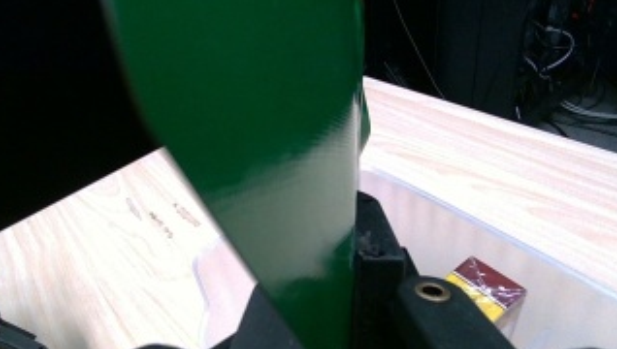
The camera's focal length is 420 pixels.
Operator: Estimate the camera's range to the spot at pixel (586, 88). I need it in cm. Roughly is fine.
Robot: 155
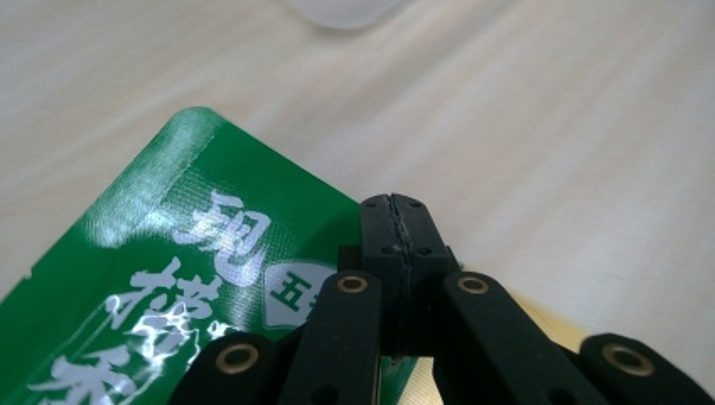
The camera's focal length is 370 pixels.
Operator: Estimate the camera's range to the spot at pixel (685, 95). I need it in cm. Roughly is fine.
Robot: 14
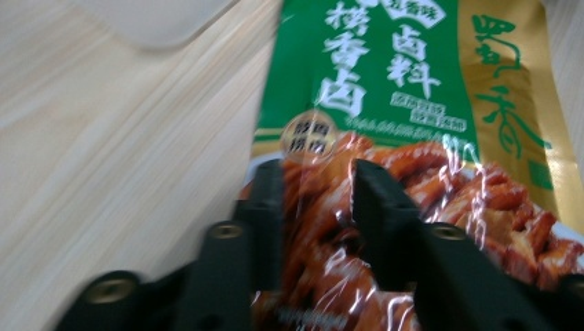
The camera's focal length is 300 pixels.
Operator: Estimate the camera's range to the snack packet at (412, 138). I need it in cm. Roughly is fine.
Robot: 14
